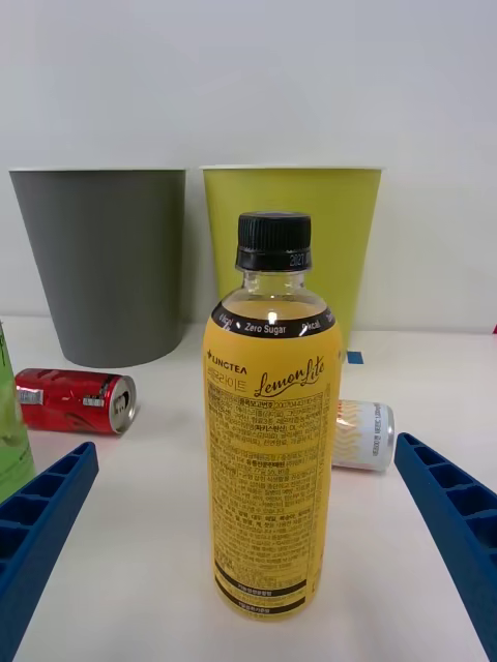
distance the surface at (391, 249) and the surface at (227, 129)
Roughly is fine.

11 inches

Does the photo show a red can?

Yes

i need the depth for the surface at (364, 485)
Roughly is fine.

12 inches

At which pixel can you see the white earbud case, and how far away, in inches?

I can't tell, because I don't see any white earbud case.

